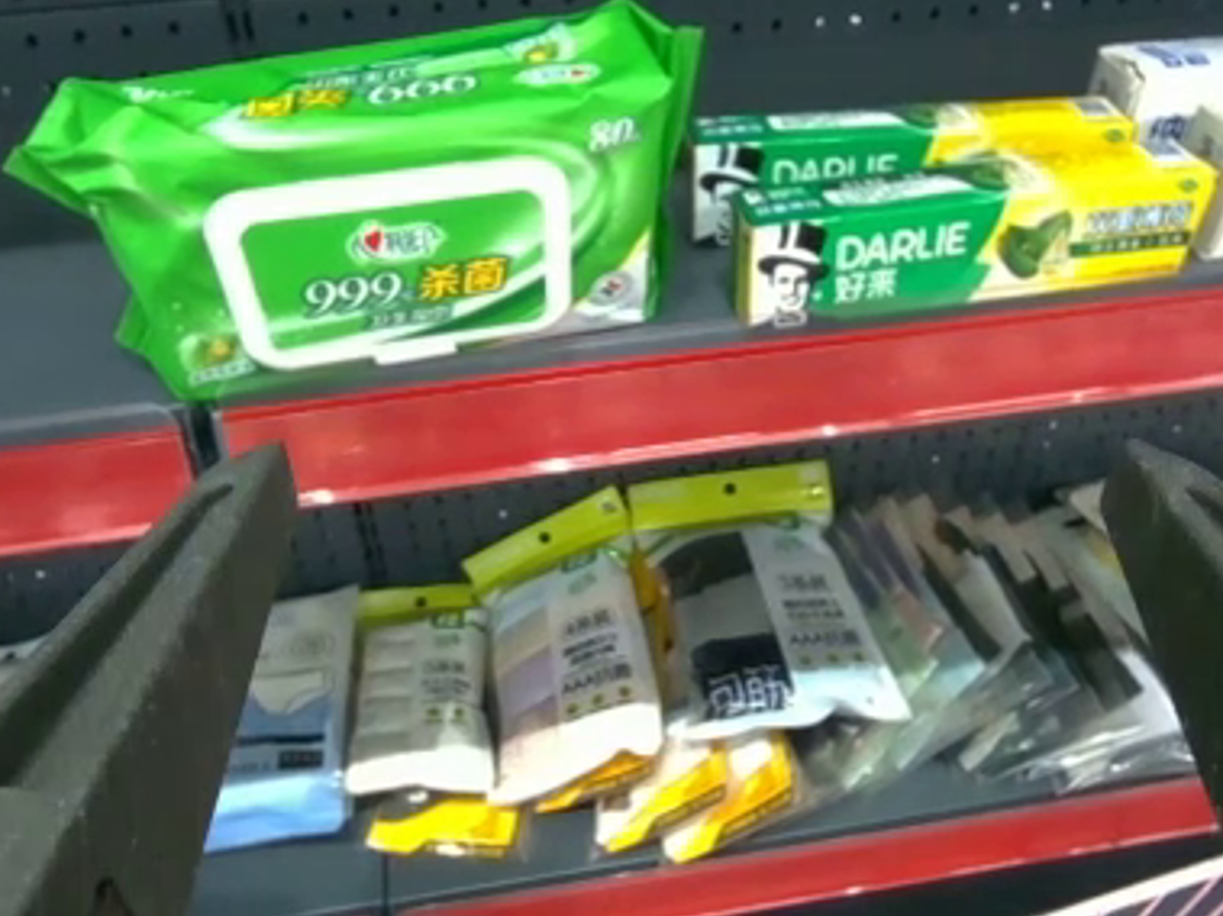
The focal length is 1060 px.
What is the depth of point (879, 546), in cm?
99.4
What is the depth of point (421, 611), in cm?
88.0
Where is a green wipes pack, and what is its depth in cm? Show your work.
Pixel: (375, 211)
Edge pixels: (107, 244), (672, 160)
Span in the image = √((672 − 107)² + (244 − 160)²) = 571 px
Physical span ≈ 18.9 cm
Distance = focal length × physical span / span in the image = 1060 × 18.9 / 571 = 35.1 cm
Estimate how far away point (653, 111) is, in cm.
35.0
